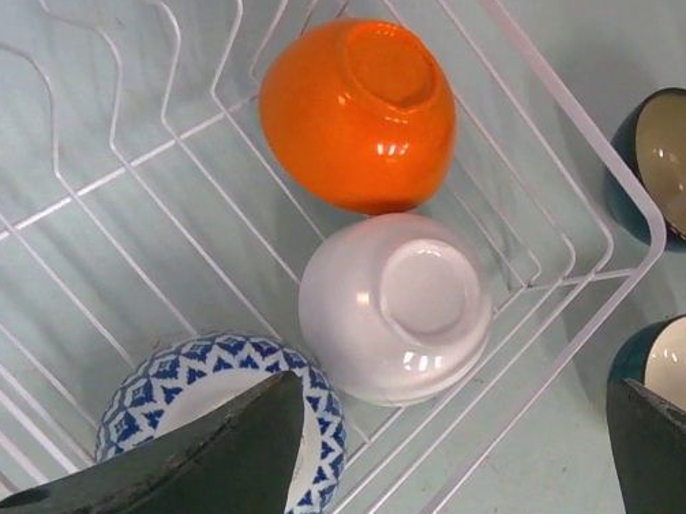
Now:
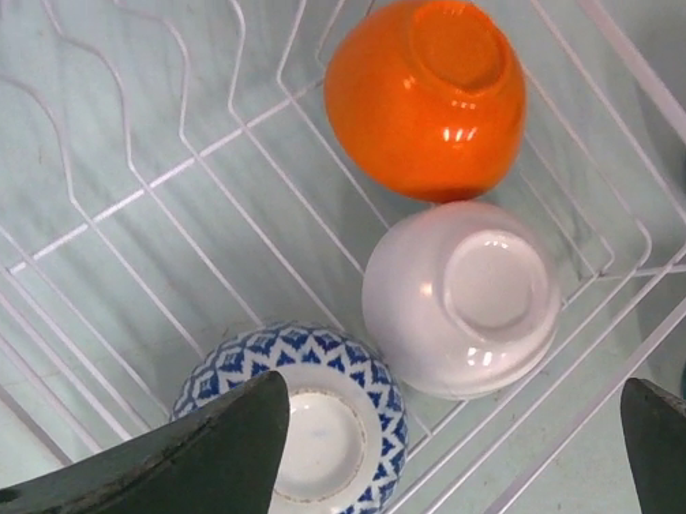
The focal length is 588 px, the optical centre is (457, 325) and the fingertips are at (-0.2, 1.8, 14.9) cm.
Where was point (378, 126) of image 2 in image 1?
[313, 139]
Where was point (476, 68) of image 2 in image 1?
[408, 87]
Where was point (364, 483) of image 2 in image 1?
[304, 486]
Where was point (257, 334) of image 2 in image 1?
[191, 342]
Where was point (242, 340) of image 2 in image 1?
[176, 348]
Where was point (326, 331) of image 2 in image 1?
[263, 339]
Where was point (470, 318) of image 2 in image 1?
[406, 324]
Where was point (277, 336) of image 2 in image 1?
[213, 343]
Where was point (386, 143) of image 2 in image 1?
[321, 157]
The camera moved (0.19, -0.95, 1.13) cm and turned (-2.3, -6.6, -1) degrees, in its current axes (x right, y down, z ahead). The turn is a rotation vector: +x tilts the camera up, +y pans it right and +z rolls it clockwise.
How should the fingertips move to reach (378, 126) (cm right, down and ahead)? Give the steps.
Match in image 1: (313, 139)
Lens distortion: small
Corrected for the turn = (313, 139) rotated by (2.3, 6.6, 1) degrees = (385, 115)
Disparity in y = 115 - 126 = -11 px
Pixels from centre = 115 - 325 = -210 px
Depth = (focal length × move down - pixels from centre × move ahead) / disparity = (588 × (-0.95) - (-210) × 1.13) / (-11) = (-558.6 - (-237.3)) / (-11) = -321.3 / (-11) = 29.2 cm
Right of the camera = (x - centre x) × depth / focal length = (378 - 457) × 29.2 / 588 = -3.9 cm
Down from the camera = (y - centre y) × depth / focal length = (126 - 325) × 29.2 / 588 = -9.9 cm
Offset = (right, down, depth) - fingertips = (-3.9, -9.9, 29.2) - (-0.2, 1.8, 14.9) = (-3.7, -11.7, 14.3) cm
If I closed now, would that point be between the fingertips? no
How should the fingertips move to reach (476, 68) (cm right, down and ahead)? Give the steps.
Match in image 1: (408, 87)
Lens distortion: small
Corrected for the turn = (408, 87) rotated by (2.3, 6.6, 1) degrees = (480, 59)
Disparity in y = 59 - 68 = -9 px, too small to triangulate
Depth by eye ≈ 29.4 cm
Right of the camera = (x - centre x) × depth / focal length = (476 - 457) × 29.4 / 588 = 1.0 cm
Down from the camera = (y - centre y) × depth / focal length = (68 - 325) × 29.4 / 588 = -12.8 cm
Offset = (right, down, depth) - fingertips = (1.0, -12.8, 29.4) - (-0.2, 1.8, 14.9) = (1.2, -14.6, 14.5) cm
If I closed now, would that point be between the fingertips? no
